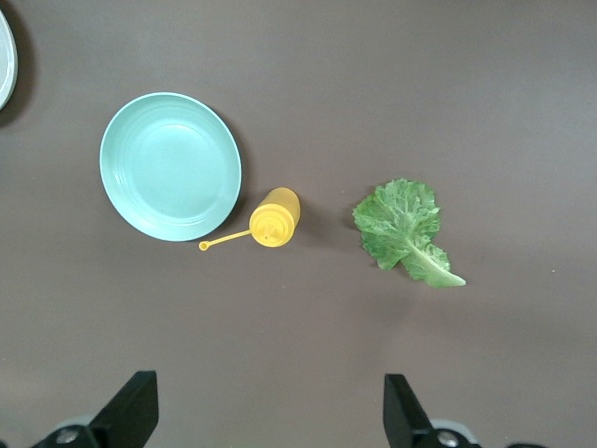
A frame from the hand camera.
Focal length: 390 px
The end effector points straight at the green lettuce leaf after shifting 14.7 centimeters right and 4.4 centimeters up.
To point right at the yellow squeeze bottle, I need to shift 1.4 centimeters left and 5.2 centimeters up.
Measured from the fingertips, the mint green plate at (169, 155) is 44.7 centimeters away.
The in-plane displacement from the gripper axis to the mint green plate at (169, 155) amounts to 16.6 centimeters left and 13.5 centimeters up.
